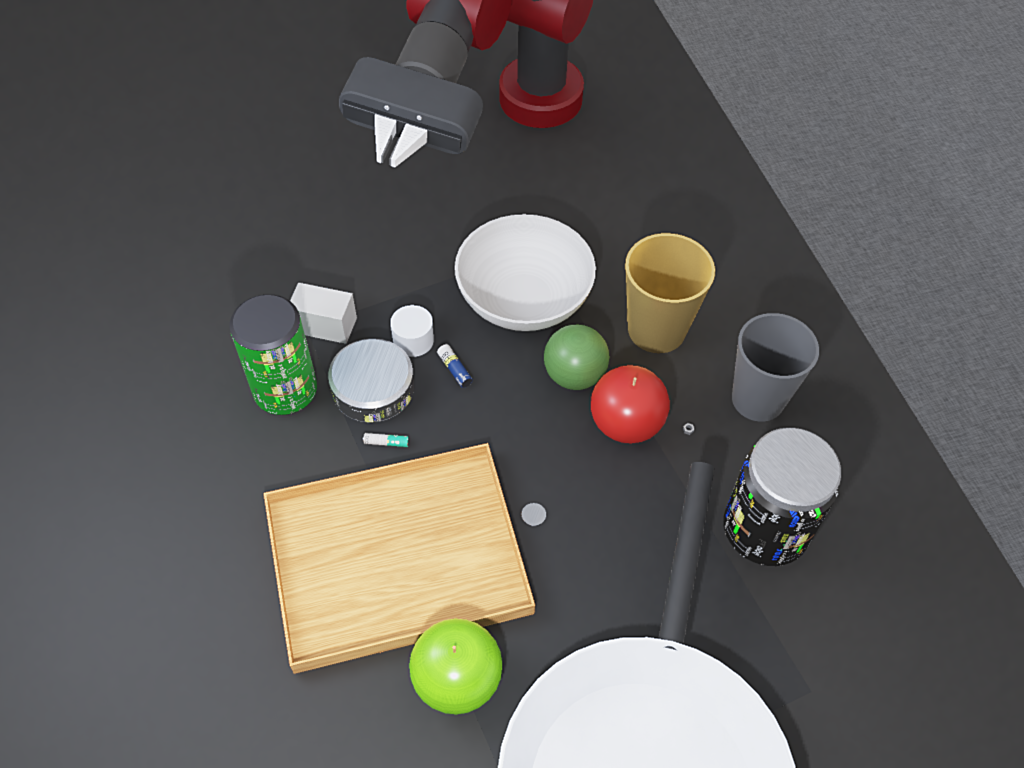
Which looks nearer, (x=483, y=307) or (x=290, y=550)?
(x=290, y=550)

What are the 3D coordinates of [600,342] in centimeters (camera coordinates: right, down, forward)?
(8.9, -4.2, 106.4)

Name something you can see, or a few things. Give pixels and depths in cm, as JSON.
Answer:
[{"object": "cylinder", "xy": [412, 330], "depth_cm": 110.1}]

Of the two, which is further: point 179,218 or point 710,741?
point 179,218

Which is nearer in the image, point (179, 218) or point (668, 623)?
point (668, 623)

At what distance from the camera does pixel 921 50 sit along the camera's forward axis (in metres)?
2.683

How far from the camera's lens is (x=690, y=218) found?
1.236 meters

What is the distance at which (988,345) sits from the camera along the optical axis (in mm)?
2176

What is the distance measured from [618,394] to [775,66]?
189.5cm

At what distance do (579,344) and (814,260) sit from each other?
33.1 centimetres

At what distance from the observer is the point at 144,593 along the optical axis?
0.973 metres

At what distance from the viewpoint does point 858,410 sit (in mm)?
1092

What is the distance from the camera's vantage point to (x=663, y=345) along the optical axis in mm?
1114

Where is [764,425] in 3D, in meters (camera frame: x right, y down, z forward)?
(0.258, 0.042, 1.081)

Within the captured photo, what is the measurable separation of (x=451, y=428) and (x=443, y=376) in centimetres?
6.4

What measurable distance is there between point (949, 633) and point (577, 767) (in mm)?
363

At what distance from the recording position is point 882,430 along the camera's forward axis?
3.542 feet

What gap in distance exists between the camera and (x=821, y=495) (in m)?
0.896
